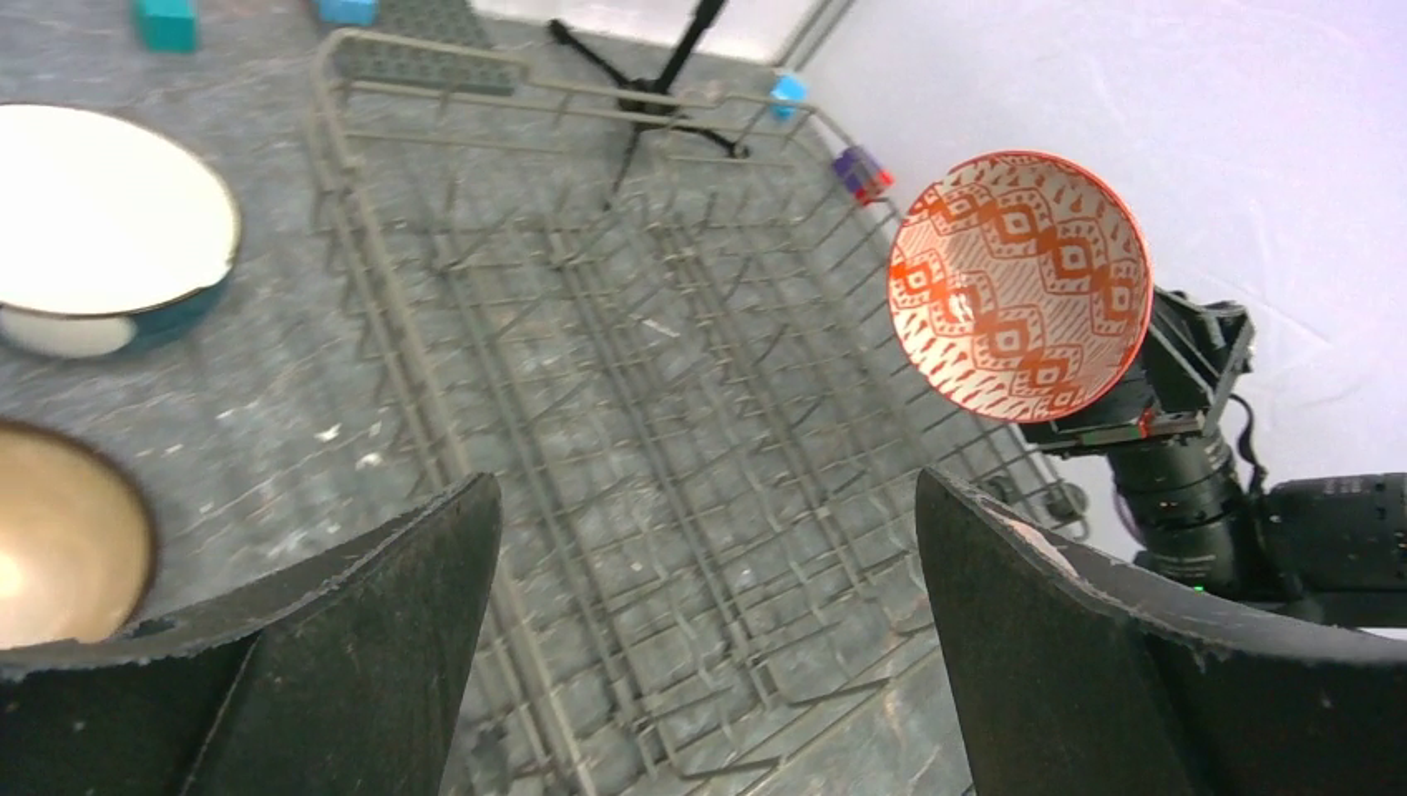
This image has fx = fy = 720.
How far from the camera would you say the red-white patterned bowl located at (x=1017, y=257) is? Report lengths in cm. Roughly 32.7 centimetres from the viewpoint.
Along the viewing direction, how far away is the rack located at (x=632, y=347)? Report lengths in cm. The camera is 51.0 centimetres from the rack located at (x=632, y=347).
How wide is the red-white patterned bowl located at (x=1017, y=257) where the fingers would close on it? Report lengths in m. My estimate is 0.110 metres.
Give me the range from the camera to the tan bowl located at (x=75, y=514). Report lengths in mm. 269 millimetres, roughly.
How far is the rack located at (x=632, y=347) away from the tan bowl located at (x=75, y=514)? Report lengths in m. About 0.314 metres, straight-line.
